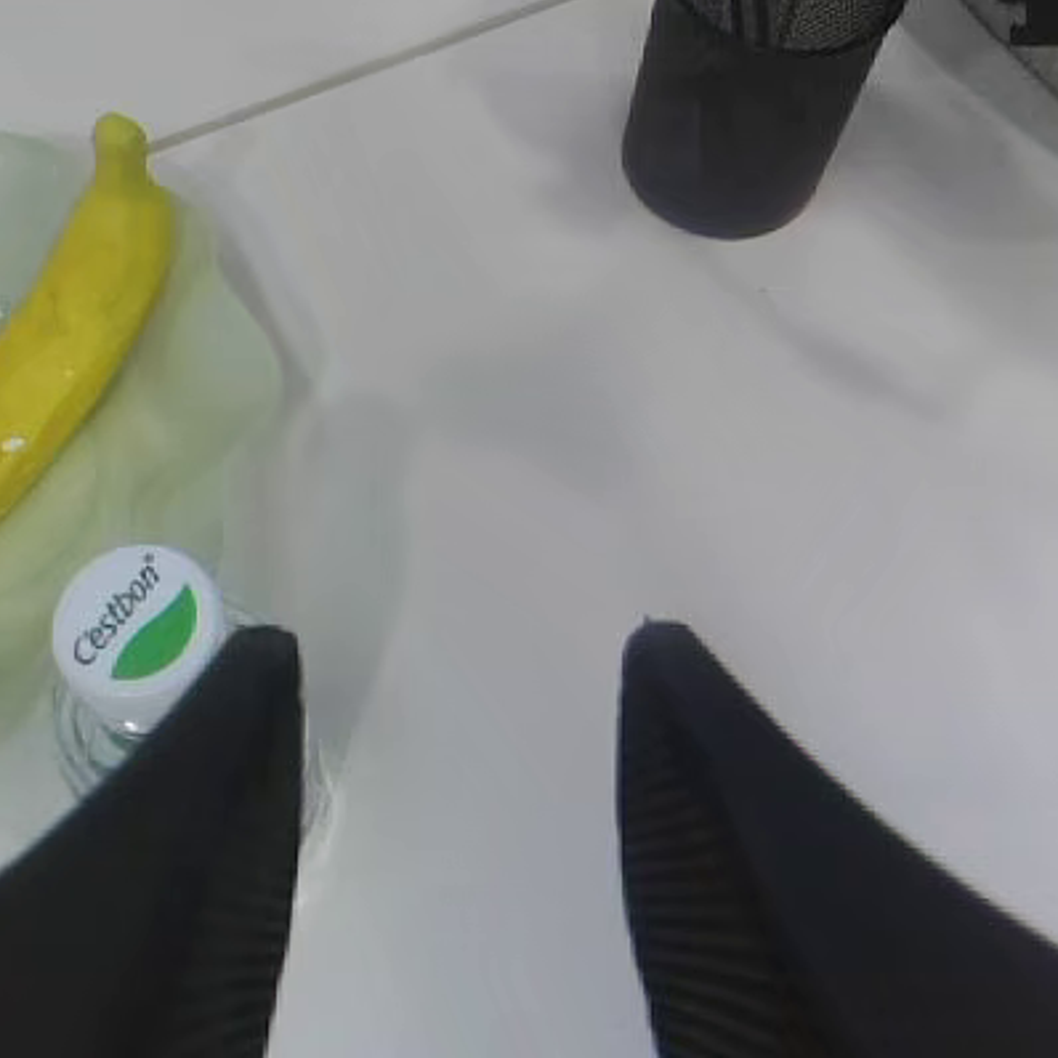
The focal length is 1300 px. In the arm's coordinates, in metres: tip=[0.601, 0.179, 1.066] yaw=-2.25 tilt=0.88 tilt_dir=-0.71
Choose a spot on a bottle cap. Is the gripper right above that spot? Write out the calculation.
Bottle cap: at (131, 618)
Where the gripper would land: (403, 990)
Gap right in the picture ≈ -0.055 m
Gap up in the picture ≈ 0.049 m
Picture right, in the arm's axes = (cos(yaw), sin(yaw)) = (cos(-2.25), sin(-2.25)) = (-0.628, -0.778)
Picture up, in the arm's axes = (-sin(yaw), cos(yaw)) = (0.778, -0.628)
Move = gap right · picture right + gap up · picture up = -0.055 · (-0.628, -0.778) + 0.049 · (0.778, -0.628) = (0.073, 0.012) m
Goal = tip + move = (0.601, 0.179) + (0.073, 0.012) = (0.674, 0.191) m
Distance to move = √(0.073² + 0.012²) = 0.074 m
Lined up (within 0.02 m)? 0.074 ≥ 0.02, so no
